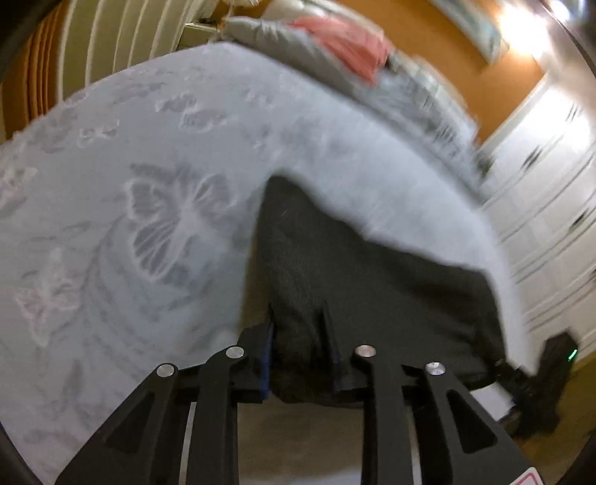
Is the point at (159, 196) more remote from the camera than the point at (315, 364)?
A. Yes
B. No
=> A
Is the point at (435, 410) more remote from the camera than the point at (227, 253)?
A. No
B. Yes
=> A
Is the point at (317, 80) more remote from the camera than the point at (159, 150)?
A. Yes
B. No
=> A
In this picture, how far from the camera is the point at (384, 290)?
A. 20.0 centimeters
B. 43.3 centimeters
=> A
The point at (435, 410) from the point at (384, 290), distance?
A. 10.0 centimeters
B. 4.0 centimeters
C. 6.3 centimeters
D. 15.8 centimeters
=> D
